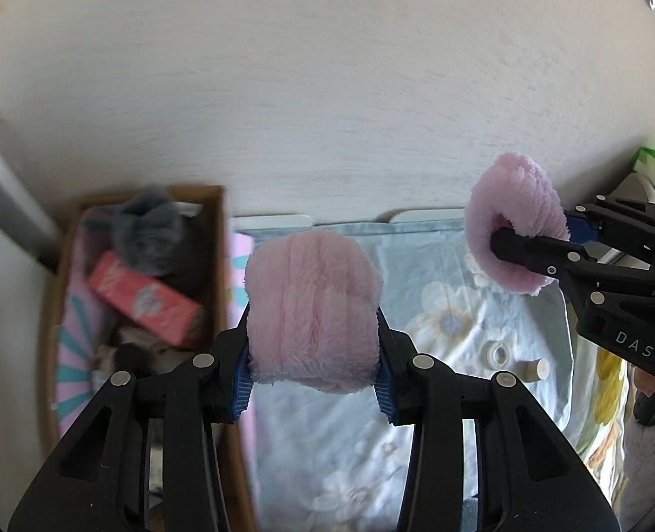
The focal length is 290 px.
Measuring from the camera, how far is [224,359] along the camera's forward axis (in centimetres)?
7.8

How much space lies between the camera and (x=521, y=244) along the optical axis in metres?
0.14

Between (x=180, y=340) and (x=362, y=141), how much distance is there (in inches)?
9.21

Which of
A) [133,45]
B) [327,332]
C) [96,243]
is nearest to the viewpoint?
[327,332]

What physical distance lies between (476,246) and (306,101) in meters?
0.17

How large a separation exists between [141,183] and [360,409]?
0.35m

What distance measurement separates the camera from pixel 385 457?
26.2 cm

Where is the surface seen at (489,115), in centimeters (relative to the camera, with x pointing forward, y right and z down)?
(21.3, 15.8, -13.9)

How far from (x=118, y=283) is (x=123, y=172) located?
136 millimetres

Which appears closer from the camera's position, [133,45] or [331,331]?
[331,331]

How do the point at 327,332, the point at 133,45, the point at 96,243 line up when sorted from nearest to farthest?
the point at 327,332
the point at 133,45
the point at 96,243

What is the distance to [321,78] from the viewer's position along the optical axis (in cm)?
18.8

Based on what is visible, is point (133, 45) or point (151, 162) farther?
point (151, 162)

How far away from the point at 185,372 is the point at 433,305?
33.3cm

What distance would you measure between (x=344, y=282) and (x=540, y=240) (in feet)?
0.41

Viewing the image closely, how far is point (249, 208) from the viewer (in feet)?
1.06

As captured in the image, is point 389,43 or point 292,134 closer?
point 389,43

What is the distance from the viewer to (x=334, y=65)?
0.584 feet

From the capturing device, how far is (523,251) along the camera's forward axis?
5.44 inches

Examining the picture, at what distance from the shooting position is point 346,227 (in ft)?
1.16

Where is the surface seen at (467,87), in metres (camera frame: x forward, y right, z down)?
(0.189, 0.124, -0.150)

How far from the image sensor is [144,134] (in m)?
0.21

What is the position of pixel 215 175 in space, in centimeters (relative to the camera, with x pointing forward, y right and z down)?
(27.0, -11.7, -9.4)
